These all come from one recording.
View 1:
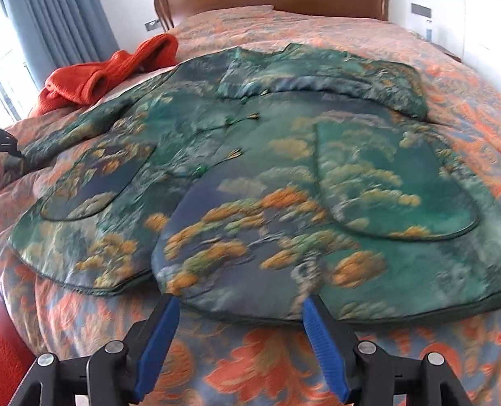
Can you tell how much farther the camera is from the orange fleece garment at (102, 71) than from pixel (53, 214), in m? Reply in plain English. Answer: Around 0.411 m, I think.
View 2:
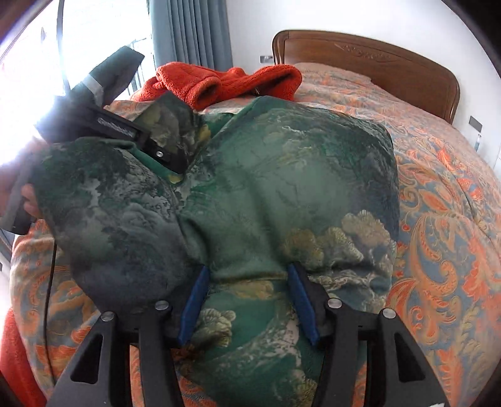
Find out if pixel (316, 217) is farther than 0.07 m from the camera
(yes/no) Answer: Yes.
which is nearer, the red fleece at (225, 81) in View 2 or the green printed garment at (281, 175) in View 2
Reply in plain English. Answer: The closer one is the green printed garment.
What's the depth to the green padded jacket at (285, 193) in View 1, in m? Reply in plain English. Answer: Maybe 0.177 m.
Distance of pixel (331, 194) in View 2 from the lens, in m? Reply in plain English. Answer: Approximately 0.109 m.
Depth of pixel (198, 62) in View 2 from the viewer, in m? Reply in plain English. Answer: It's about 1.402 m away.
